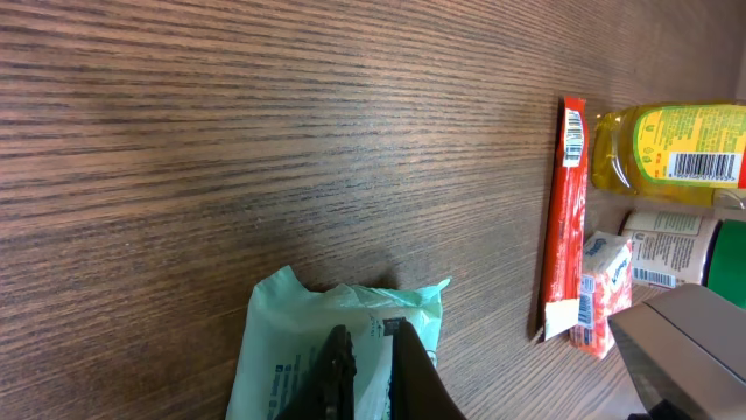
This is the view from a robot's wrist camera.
Need the left-right offset of the barcode at 661,279 wrt the fingertips.
About 231 mm right.

If the gripper were to line up with the pale-green pack at 294,315, would it shift left or right?
Left, that's it.

Robot, how far forward along the approach axis is the barcode at 661,279 from your fingertips?
176 mm or so.

